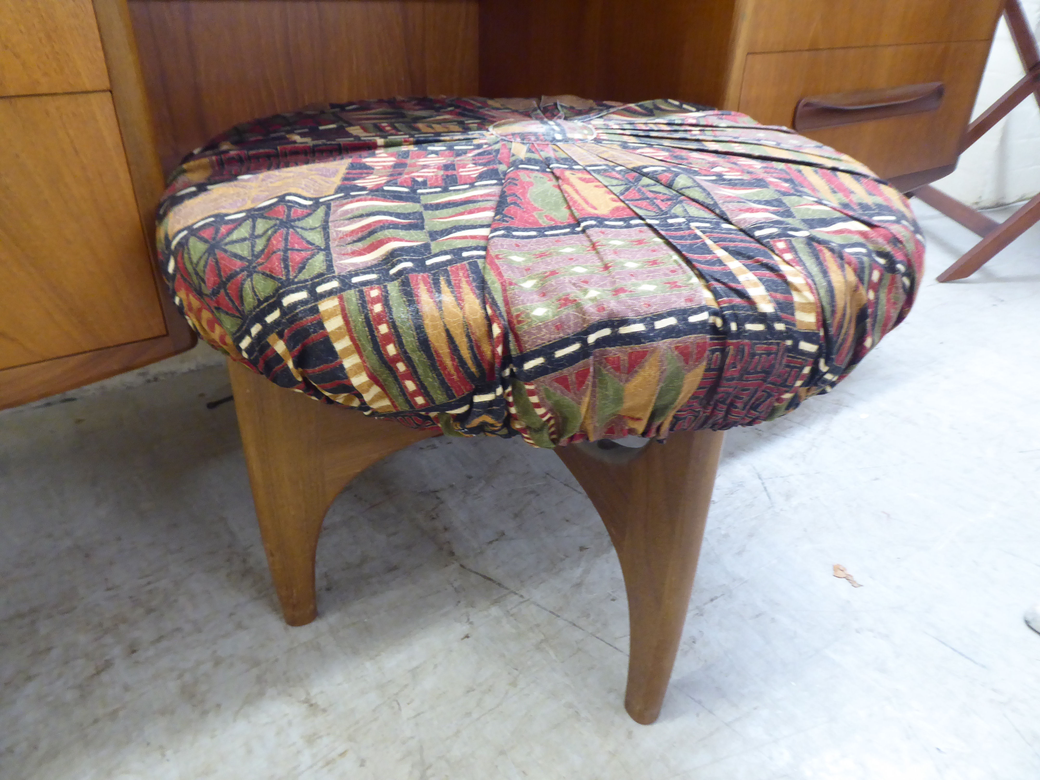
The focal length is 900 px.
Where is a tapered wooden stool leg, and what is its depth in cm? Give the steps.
Location: (654, 545)
Edge pixels: (650, 722), (656, 443)
Apparent size = sqrt((656 - 650)^2 + (722 - 443)^2) = 279 px
Actual size ≈ 21.9 cm
Depth = focal length * actual size / apparent size = 900 * 21.9 / 279 = 70.6 cm
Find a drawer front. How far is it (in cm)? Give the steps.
Location: (873, 74)
Edge pixels: (742, 89), (973, 105)
Apparent size = sqrt((973 - 742)^2 + (105 - 89)^2) = 232 px
Actual size ≈ 27.5 cm
Depth = focal length * actual size / apparent size = 900 * 27.5 / 232 = 106.7 cm
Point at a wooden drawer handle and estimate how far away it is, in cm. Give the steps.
Location: (866, 105)
Edge pixels: (795, 116), (944, 92)
Apparent size = sqrt((944 - 795)^2 + (116 - 92)^2) = 151 px
Actual size ≈ 17.5 cm
Depth = focal length * actual size / apparent size = 900 * 17.5 / 151 = 104.3 cm
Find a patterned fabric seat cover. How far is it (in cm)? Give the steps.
Location: (537, 263)
Edge pixels: (162, 248), (916, 279)
Apparent size = sqrt((916 - 162)^2 + (279 - 248)^2) = 755 px
Actual size ≈ 49.2 cm
Depth = focal length * actual size / apparent size = 900 * 49.2 / 755 = 58.6 cm
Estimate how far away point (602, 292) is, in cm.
54.4
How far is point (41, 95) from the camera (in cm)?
63.1
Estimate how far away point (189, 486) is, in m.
1.030
